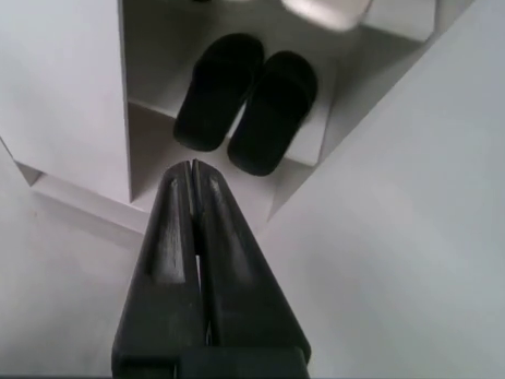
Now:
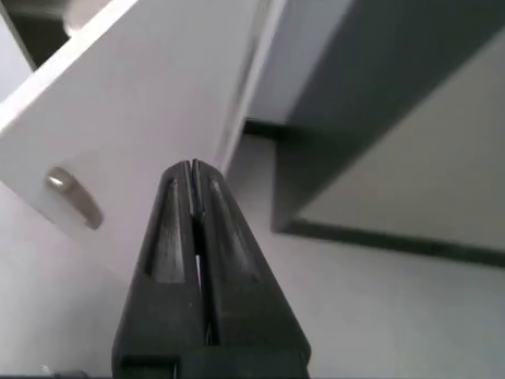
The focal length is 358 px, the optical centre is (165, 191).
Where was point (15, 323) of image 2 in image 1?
[0, 337]
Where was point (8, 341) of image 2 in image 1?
out of view
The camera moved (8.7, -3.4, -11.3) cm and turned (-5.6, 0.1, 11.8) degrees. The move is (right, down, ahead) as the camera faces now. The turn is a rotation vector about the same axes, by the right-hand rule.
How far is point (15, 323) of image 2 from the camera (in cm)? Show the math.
Match in image 1: (0, 337)
Lens distortion: small
With the camera's turn undone = (0, 337) rotated by (5.6, -0.1, -11.8) degrees = (34, 327)
Shift in x = 34 - 15 = 19 px
Pixels from centre = 34 - 165 = -131 px
Depth = (focal length · move right - pixels from centre · move ahead) / shift = (358 · 8.7 - (-131) · (-11.3)) / 19 = (3114.6 - 1480.3) / 19 = 1634.3 / 19 = 86.0 cm
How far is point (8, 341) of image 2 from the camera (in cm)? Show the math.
Match in image 1: out of view, so can't triangulate
Depth ≈ 87.2 cm
